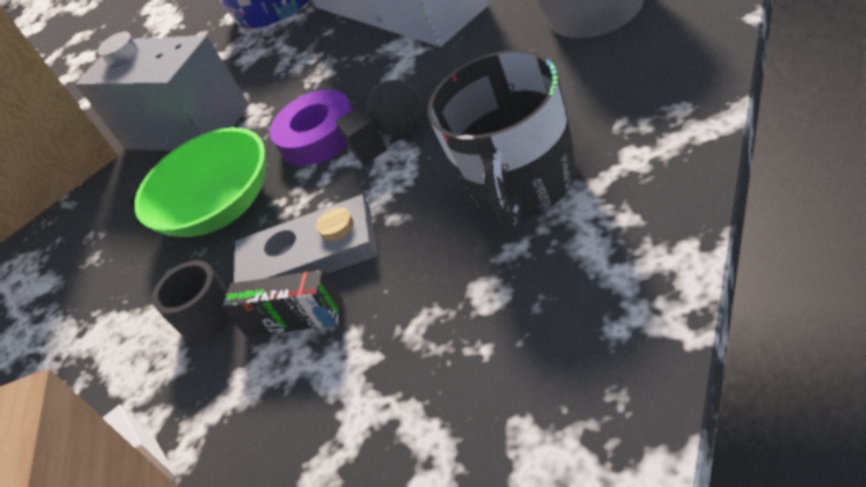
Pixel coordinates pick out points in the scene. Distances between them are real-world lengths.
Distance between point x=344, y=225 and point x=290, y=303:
7 centimeters
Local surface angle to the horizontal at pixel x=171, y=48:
2 degrees
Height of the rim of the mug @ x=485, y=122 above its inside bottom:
7 centimeters
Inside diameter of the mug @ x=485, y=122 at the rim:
7 centimeters
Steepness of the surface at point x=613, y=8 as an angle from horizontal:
81 degrees
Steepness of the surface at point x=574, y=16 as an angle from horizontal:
82 degrees
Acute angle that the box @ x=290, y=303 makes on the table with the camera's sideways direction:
8 degrees
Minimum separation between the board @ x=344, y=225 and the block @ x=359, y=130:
5 centimeters
